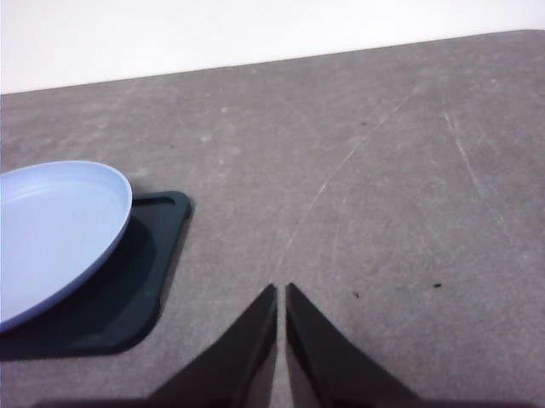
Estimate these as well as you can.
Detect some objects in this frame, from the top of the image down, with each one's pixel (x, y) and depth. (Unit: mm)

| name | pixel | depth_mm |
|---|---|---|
| light blue plate | [60, 221] | 337 |
| black tray | [111, 313] | 255 |

